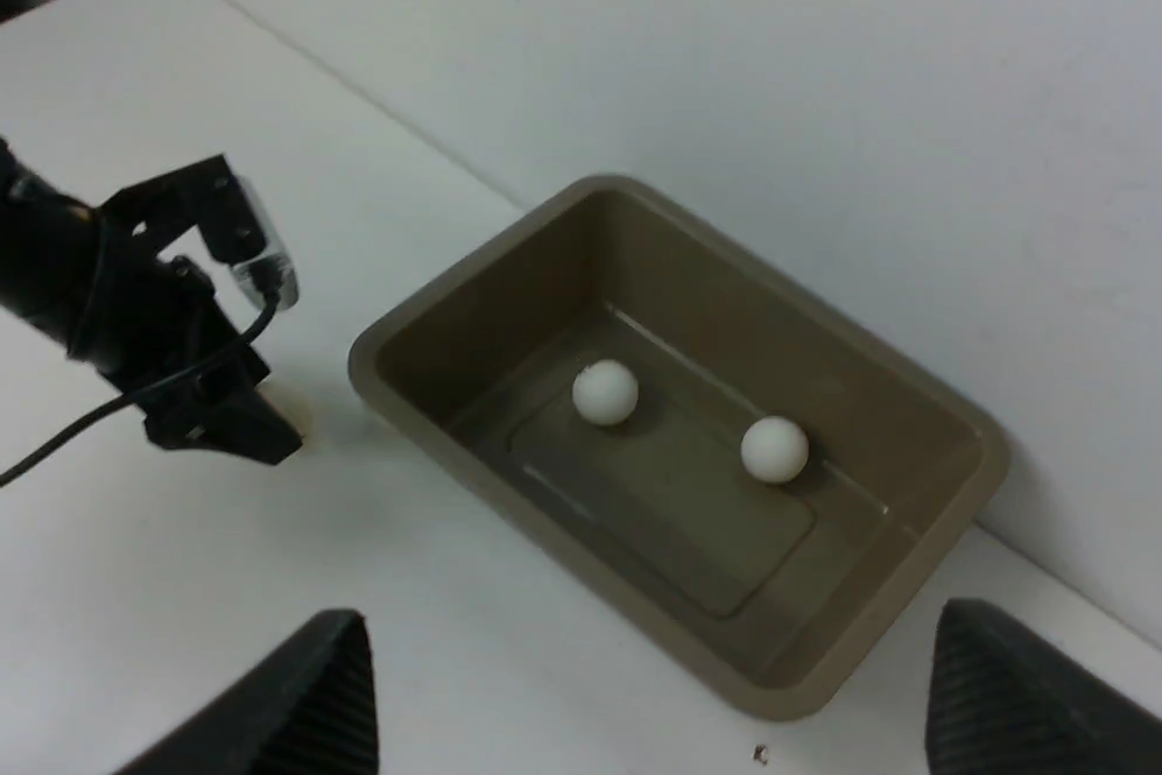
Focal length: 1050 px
Query: Teleop here, how wide is the white table tennis ball @ (605, 387) so I can set the jaws?
(A) 4 centimeters
(B) 2 centimeters
Result: A
